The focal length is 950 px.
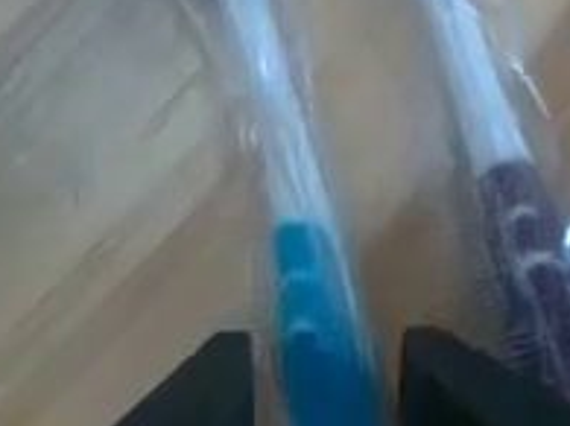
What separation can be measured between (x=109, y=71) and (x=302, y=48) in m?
0.025

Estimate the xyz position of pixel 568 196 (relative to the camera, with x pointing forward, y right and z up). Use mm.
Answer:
(118, 35, 2)

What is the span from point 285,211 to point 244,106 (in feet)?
0.047

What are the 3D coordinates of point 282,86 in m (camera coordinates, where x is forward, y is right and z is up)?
(0.119, -0.001, 0.016)

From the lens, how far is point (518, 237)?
11.7 centimetres

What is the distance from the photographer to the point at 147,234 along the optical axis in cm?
11.8

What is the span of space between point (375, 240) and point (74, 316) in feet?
0.126

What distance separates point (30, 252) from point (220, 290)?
0.024 metres

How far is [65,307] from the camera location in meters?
0.117

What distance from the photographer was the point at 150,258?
0.117 m

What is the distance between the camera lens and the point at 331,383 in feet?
0.370

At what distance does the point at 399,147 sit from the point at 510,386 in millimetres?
39

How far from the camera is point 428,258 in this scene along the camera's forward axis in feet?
0.385

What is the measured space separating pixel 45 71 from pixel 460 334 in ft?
0.201

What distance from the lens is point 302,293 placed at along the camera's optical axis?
11.4cm

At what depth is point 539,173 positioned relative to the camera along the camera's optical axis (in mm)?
118

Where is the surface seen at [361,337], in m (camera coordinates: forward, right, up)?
(0.116, 0.009, -0.015)

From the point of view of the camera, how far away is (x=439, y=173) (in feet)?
0.387
